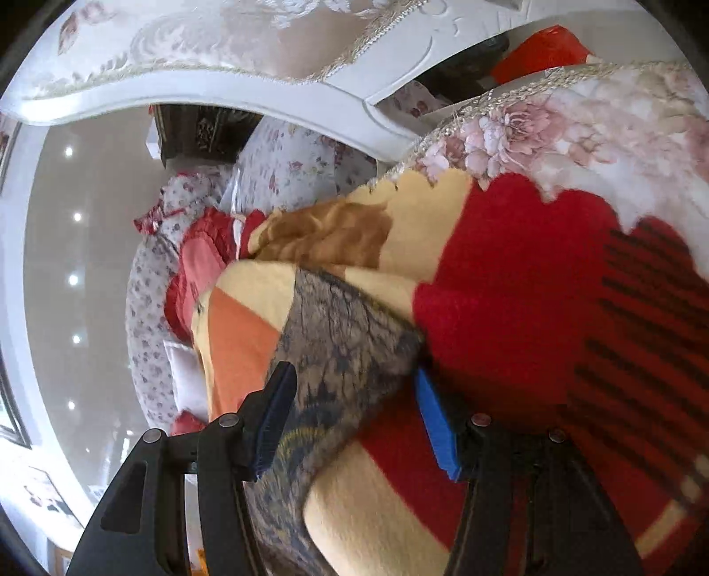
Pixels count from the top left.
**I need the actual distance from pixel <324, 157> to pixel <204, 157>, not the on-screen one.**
About 76.6 cm.

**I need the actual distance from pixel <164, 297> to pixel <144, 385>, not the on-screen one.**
About 37.8 cm.

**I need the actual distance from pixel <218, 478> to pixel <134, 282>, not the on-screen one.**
About 105.4 cm.

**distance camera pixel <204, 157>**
About 78.0 cm.

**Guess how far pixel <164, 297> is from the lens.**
About 75.4 cm.

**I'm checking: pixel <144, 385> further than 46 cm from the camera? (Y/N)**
Y.

